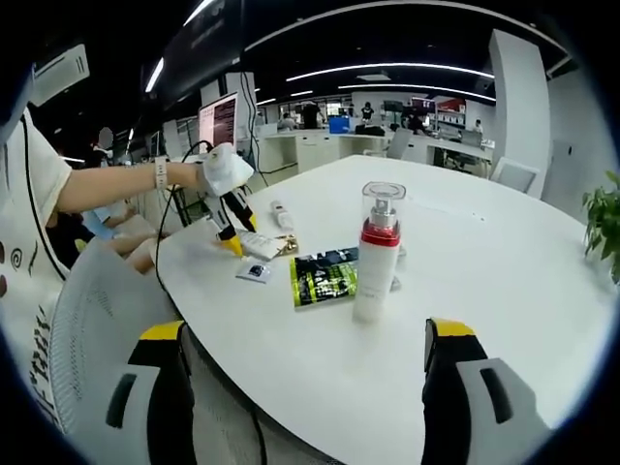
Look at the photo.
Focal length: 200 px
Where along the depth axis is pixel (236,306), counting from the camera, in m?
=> 0.278
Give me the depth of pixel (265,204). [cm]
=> 59.6
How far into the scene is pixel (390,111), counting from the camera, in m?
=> 4.520
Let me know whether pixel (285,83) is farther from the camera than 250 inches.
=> no
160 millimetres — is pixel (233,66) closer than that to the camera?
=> no
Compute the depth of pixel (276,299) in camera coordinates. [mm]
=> 286
